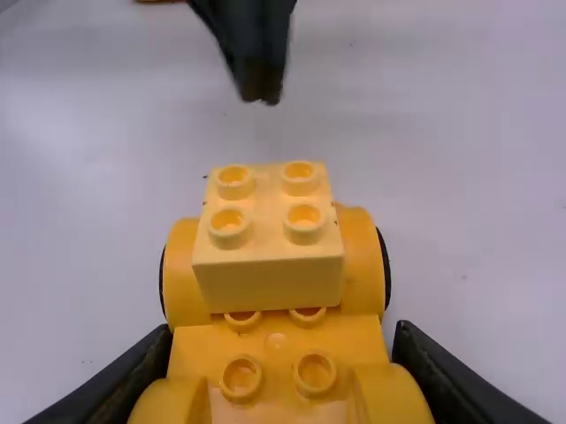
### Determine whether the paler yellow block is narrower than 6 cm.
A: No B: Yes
B

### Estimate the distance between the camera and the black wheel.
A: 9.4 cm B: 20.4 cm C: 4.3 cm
A

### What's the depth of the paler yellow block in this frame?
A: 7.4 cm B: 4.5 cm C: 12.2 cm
A

